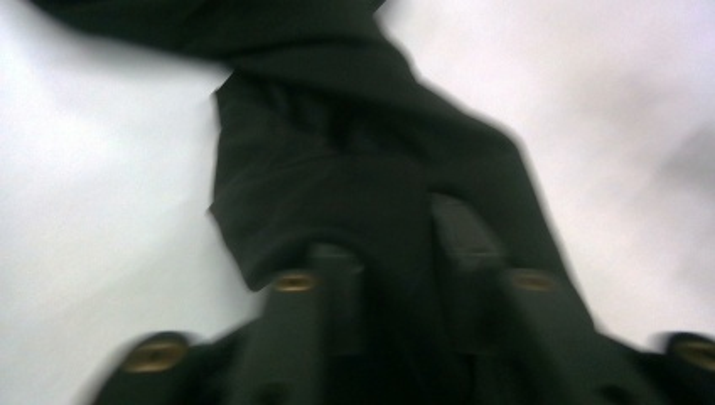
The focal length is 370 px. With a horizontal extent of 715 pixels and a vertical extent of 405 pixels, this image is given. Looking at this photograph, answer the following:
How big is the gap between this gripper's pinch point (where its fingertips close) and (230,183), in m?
0.067

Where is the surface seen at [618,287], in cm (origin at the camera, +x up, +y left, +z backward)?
(-4.0, -12.4, -17.3)

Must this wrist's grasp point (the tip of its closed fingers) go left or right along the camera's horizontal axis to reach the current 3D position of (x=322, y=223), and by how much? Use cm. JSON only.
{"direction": "left", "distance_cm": 2.0}

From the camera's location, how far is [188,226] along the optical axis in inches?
5.84

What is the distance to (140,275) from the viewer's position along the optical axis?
136 mm

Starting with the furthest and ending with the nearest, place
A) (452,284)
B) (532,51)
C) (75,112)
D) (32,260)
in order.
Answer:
1. (532,51)
2. (75,112)
3. (32,260)
4. (452,284)

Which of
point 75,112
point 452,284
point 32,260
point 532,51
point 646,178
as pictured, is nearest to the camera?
point 452,284

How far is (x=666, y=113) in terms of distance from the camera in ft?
0.806

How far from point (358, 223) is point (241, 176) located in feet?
0.202

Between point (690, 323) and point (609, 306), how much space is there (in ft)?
0.136

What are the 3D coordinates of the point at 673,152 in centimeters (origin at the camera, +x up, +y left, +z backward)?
(3.1, -19.8, -22.8)

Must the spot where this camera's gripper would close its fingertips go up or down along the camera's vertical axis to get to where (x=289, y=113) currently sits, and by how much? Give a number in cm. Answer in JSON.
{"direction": "up", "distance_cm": 4.8}

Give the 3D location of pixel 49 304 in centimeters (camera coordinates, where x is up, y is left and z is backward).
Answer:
(-3.5, 10.7, -12.6)

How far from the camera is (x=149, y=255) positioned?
14.0 cm

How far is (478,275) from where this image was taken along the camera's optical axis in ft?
0.250

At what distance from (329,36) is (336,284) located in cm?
14.8

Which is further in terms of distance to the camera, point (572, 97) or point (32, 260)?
point (572, 97)

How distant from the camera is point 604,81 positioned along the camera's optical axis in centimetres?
25.1

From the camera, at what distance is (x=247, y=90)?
0.177 meters

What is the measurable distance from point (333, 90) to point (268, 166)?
0.164 ft

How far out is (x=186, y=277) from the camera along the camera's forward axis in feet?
0.455

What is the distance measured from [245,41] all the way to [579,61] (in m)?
0.226

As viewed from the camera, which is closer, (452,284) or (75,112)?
(452,284)

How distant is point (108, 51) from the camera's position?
0.605 feet

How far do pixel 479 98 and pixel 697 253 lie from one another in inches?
5.55

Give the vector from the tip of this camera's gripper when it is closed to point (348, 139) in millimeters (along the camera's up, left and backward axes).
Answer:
(36, 14, -52)

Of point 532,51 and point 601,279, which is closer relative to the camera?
point 601,279
